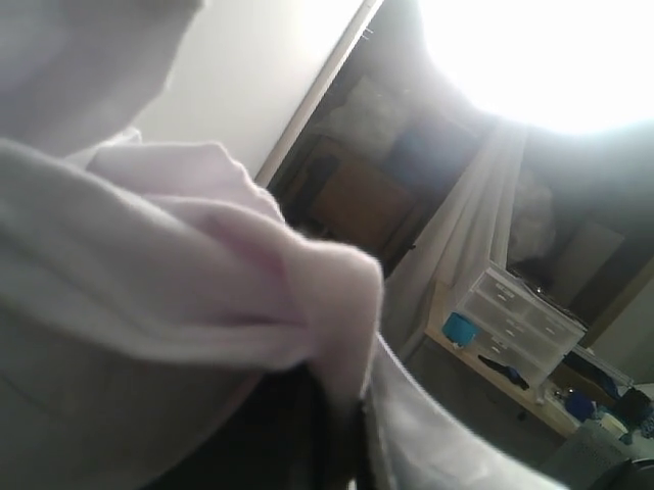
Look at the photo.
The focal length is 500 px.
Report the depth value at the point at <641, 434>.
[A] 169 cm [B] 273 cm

[A] 169 cm

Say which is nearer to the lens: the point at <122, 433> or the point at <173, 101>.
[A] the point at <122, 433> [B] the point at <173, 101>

[A] the point at <122, 433>

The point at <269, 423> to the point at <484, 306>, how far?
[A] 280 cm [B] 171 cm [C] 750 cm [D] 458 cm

[B] 171 cm

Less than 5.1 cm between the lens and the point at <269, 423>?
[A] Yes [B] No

[B] No

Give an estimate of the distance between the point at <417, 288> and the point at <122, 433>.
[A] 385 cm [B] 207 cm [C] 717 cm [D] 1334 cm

[B] 207 cm

